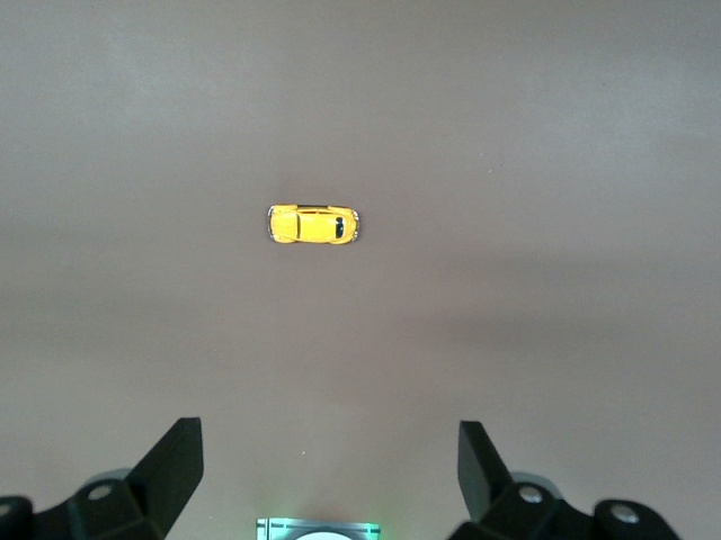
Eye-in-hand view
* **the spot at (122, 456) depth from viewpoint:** 65.1 centimetres.
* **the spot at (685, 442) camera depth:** 64.2 centimetres.
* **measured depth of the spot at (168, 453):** 12.5 centimetres.
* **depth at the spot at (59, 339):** 59.8 centimetres.
